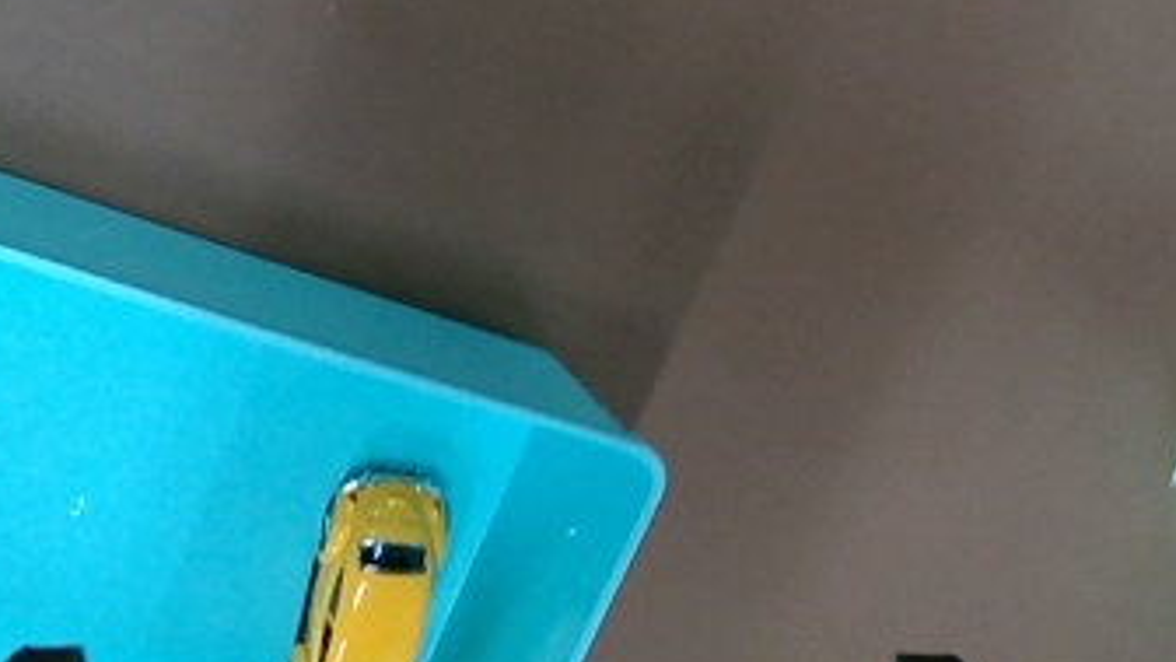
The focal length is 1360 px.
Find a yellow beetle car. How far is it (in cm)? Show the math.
Position in the image: (372, 586)
Edge pixels: (310, 592), (429, 621)
Size in pixels = sqrt((429 - 310)**2 + (621 - 592)**2) = 122 px
Actual size ~ 4.6 cm
Depth = focal length * actual size / size in pixels = 1360 * 4.6 / 122 = 51.3 cm
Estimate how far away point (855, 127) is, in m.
0.544
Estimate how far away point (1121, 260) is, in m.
0.596
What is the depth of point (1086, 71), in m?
0.566
